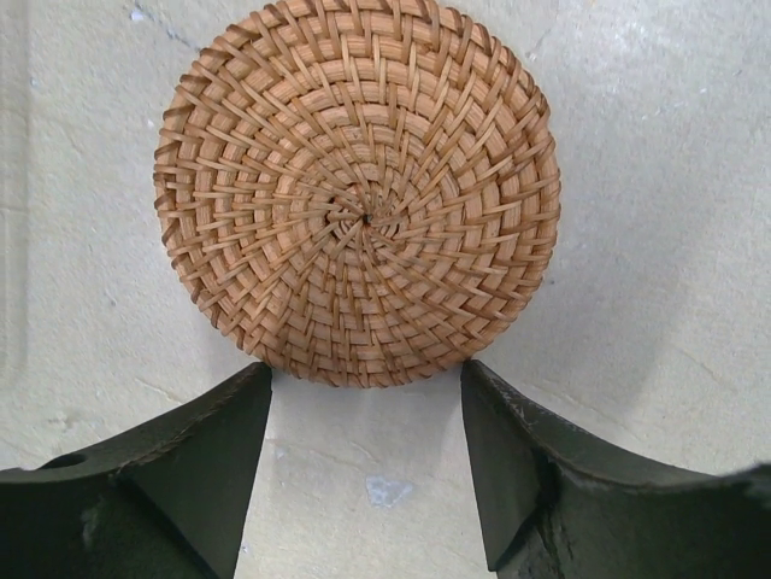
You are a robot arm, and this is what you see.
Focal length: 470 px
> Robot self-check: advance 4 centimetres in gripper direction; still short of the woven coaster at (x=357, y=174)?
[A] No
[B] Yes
[A] No
